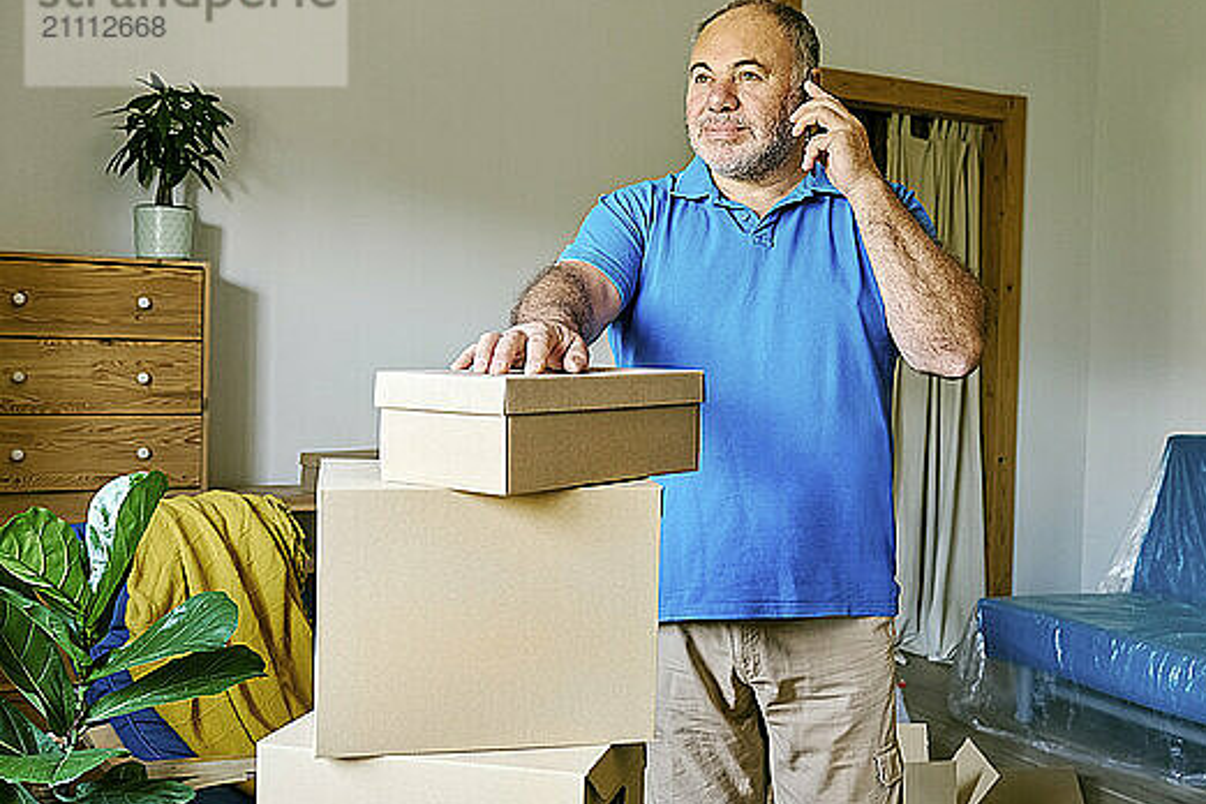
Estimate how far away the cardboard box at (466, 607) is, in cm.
133.7
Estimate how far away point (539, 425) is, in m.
1.307
